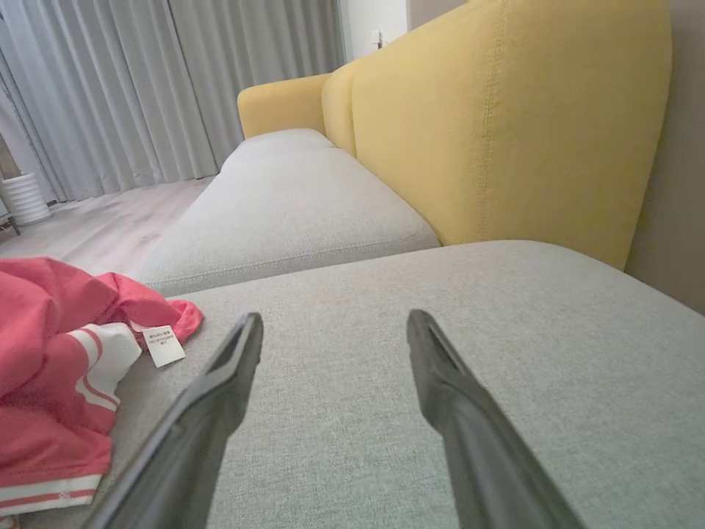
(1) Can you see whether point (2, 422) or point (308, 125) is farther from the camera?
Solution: point (308, 125)
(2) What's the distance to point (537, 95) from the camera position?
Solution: about 0.517 m
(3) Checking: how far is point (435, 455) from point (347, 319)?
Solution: about 0.149 m
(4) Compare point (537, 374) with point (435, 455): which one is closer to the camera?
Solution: point (435, 455)
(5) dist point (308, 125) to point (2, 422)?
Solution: about 2.741 m
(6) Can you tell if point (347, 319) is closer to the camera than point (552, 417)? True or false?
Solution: false
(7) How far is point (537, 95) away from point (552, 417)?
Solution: about 0.458 m
